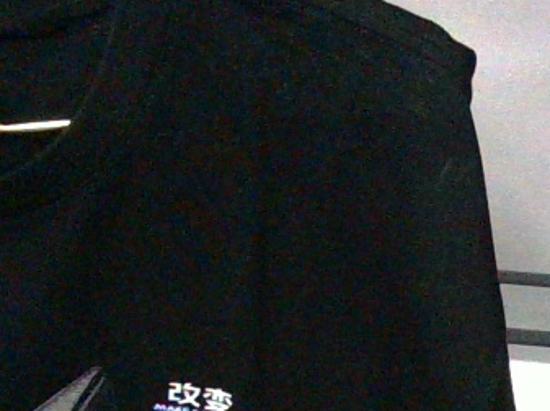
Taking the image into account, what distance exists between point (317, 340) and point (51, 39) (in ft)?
0.52

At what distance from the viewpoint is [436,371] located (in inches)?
11.02

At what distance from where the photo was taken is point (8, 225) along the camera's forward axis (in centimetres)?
25.3

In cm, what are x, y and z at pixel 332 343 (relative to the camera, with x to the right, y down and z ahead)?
(2.5, 6.0, 27.9)

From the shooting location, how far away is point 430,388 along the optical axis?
28.3cm

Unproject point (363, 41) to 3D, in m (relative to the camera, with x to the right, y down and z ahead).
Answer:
(0.034, -0.063, 0.258)

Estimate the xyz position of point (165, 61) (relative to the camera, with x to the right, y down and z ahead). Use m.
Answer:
(-0.039, -0.051, 0.244)

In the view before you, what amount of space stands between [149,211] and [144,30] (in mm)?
66

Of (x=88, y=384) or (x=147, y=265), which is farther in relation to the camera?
(x=147, y=265)

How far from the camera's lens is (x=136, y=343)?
0.27 meters

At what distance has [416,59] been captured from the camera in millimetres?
263

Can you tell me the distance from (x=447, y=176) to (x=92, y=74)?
5.64 inches

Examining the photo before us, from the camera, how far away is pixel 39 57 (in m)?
0.26

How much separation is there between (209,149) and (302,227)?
48 millimetres

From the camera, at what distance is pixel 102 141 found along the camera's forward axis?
0.797ft

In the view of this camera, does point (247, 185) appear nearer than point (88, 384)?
No

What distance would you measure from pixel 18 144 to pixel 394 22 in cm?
15.3

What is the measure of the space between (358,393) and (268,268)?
0.238 ft

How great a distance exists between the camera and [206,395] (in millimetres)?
280

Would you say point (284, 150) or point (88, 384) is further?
point (284, 150)

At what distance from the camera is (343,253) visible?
10.53 inches
